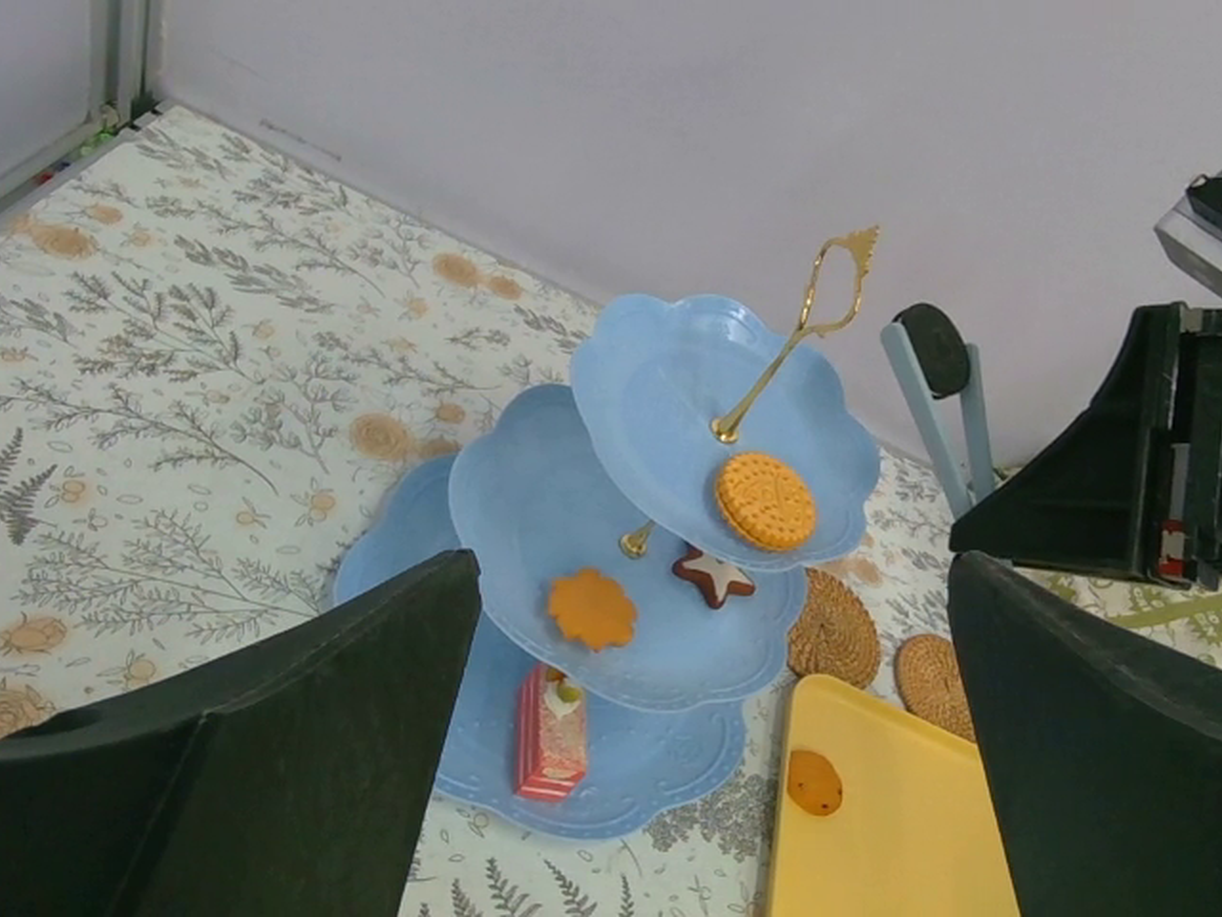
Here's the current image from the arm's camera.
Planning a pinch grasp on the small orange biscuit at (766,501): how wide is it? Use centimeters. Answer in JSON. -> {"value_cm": 4.8}
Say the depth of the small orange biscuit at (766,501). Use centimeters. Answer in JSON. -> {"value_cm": 35.2}
